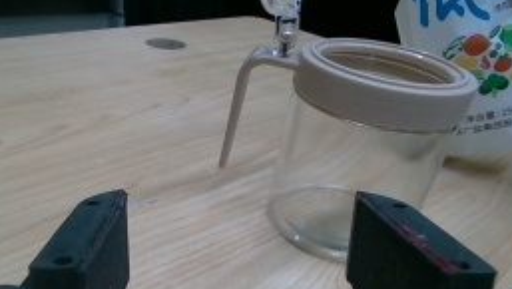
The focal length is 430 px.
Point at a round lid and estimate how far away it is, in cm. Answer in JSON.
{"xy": [381, 84], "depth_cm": 17.2}
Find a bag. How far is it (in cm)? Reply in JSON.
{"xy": [459, 20], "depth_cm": 26.8}
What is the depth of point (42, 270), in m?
0.068
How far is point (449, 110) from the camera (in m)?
0.177
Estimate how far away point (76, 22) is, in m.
1.631
